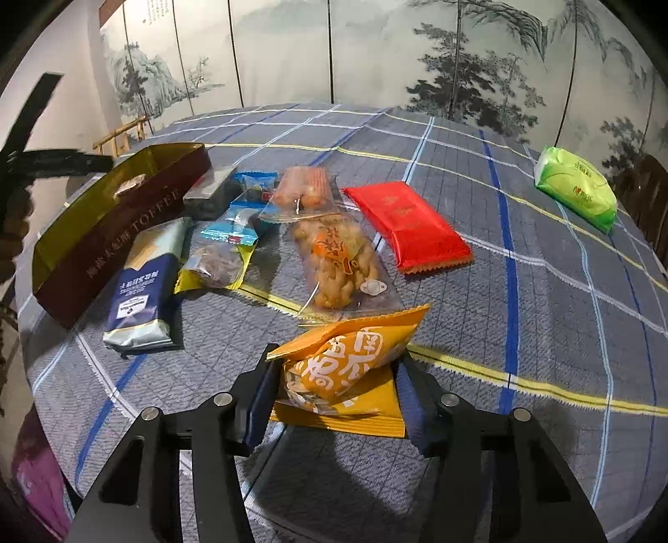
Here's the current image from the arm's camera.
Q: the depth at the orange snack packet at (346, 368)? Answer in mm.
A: 95 millimetres.
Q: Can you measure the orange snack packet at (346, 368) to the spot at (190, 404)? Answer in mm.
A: 88 millimetres.
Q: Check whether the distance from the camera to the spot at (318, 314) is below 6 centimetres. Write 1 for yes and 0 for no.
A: 0
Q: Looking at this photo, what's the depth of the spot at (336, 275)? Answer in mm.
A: 140 millimetres.
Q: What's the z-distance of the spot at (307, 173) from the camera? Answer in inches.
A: 8.3 inches.
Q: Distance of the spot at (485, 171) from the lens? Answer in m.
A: 0.265 metres.
